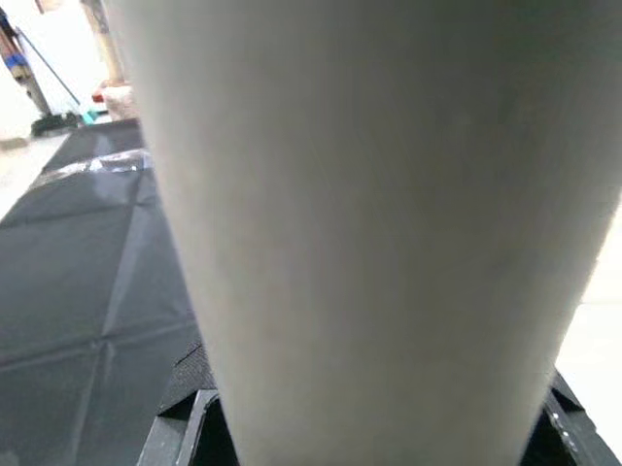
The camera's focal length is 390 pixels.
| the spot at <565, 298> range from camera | 50 mm |
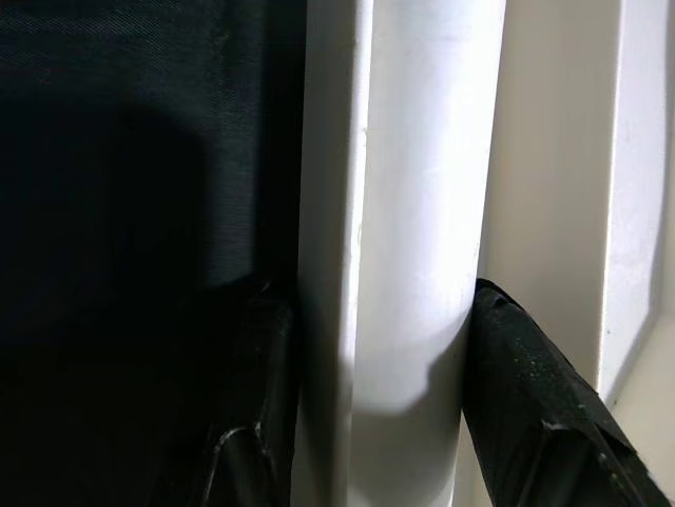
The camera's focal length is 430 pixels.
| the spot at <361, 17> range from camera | 67 mm |
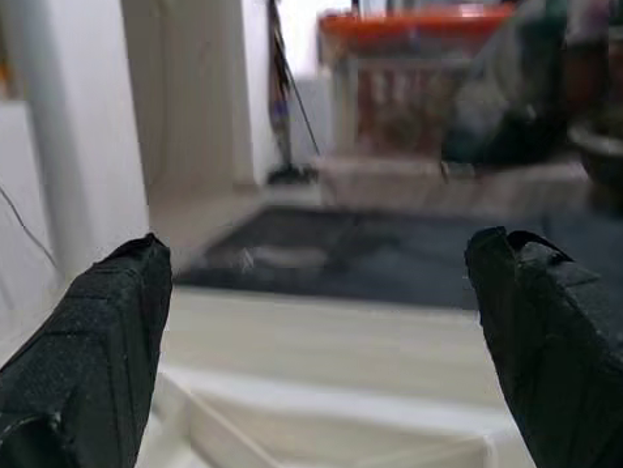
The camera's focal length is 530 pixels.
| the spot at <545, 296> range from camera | 82 mm |
